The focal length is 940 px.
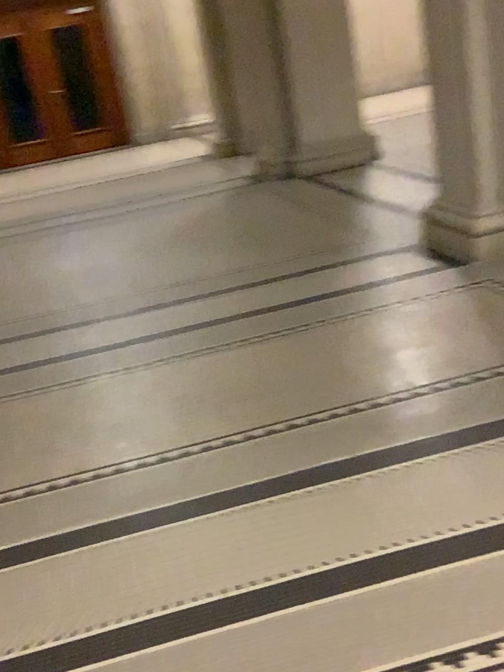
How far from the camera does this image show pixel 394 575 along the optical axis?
239 cm

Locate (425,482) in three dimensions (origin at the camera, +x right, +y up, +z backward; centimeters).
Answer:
(52, -44, -283)

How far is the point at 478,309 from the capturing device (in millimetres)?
4277

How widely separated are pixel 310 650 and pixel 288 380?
5.85 feet

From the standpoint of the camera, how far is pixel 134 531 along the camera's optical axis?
2854 mm

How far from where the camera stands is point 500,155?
196 inches

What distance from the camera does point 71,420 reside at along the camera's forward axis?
3841 millimetres

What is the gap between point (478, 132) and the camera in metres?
5.00

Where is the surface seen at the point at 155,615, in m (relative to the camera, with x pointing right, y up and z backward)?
(-0.25, -0.72, -2.38)

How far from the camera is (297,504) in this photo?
2.84 metres

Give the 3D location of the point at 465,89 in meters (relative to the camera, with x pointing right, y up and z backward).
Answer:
(1.12, 1.30, -5.06)

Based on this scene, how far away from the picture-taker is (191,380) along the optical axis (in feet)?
13.3

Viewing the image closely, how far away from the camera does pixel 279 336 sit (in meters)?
4.42
